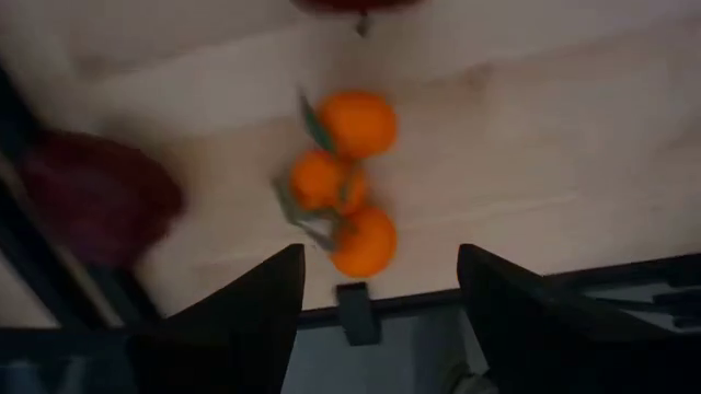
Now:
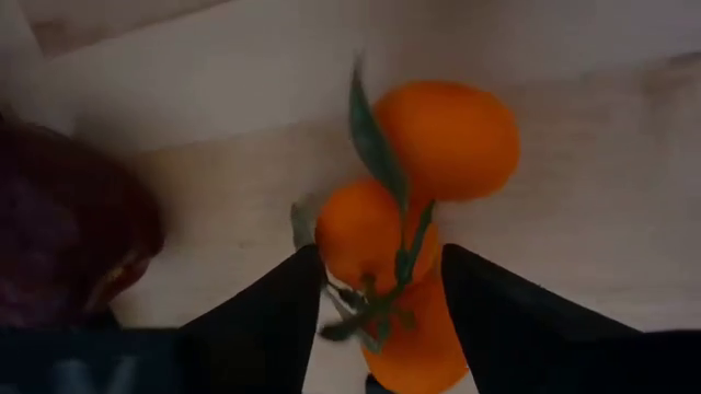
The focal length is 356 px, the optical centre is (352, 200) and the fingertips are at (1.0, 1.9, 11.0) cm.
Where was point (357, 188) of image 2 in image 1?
[312, 156]
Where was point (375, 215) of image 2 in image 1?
[325, 170]
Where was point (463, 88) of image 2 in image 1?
[365, 94]
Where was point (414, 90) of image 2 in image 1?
[337, 99]
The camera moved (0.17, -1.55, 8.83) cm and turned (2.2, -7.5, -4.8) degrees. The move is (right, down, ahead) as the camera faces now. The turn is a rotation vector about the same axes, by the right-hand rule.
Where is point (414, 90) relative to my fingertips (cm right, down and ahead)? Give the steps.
In image 1: (337, 99)
Lens distortion: small
Without the rotation = (337, 99) rotated by (-2.2, 7.5, 4.8) degrees = (391, 114)
Disparity in y = 114 - 90 = 24 px
Pixels from centre = 114 - 200 = -86 px
Depth = (focal length · move down - pixels from centre · move ahead) / disparity = (356 · (-1.55) - (-86) · 8.83) / 24 = (-551.8 - (-759.38)) / 24 = 207.58 / 24 = 8.6 cm
Right of the camera = (x - centre x) · depth / focal length = (414 - 352) · 8.6 / 356 = 1.5 cm
Down from the camera = (y - centre y) · depth / focal length = (90 - 200) · 8.6 / 356 = -2.7 cm
Offset = (right, down, depth) - fingertips = (1.5, -2.7, 8.6) - (1.0, 1.9, 11.0) = (0.5, -4.6, -2.4) cm
Would the fingertips close on that exact spot? no
